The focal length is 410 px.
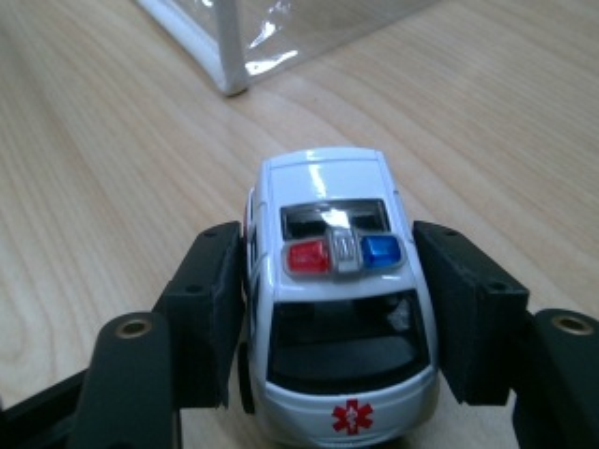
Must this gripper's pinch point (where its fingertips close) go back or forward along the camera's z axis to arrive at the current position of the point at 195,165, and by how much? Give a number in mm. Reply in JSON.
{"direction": "forward", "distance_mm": 26}

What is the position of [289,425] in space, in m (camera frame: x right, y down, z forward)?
(-0.002, 0.034, 0.069)

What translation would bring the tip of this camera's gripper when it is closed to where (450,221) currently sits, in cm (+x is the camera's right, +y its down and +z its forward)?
(4.0, -0.7, 1.4)

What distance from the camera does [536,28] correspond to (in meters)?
0.179

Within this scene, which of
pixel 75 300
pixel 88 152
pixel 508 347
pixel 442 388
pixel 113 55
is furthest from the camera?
pixel 113 55

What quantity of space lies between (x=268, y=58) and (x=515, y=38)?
0.350 ft

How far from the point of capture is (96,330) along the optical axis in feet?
0.354

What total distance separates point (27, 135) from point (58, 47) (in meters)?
0.052

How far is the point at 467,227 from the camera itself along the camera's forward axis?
126 millimetres

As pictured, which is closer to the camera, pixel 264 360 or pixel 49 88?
pixel 264 360

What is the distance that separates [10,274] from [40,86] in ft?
0.274

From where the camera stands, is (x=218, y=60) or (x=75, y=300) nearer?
(x=75, y=300)

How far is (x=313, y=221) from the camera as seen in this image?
79mm

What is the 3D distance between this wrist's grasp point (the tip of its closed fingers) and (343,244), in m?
0.039

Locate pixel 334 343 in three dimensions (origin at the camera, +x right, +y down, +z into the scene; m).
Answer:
(0.006, 0.021, 0.072)

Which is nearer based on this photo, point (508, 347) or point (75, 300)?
point (508, 347)

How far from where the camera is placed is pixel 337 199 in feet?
0.269

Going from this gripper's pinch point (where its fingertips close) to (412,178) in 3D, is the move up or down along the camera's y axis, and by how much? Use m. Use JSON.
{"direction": "up", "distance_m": 0.022}

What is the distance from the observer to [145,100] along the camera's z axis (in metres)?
0.155

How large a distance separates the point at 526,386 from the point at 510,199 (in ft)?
0.267

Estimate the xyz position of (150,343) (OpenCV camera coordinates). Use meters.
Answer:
(-0.022, 0.018, 0.060)

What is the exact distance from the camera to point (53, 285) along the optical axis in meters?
0.115

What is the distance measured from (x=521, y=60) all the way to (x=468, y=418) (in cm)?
14.4

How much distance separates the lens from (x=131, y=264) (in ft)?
0.388

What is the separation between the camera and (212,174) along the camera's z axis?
0.446 ft

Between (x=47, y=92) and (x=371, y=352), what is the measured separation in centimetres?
16.0

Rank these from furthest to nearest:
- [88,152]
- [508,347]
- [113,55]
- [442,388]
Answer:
[113,55] → [88,152] → [442,388] → [508,347]
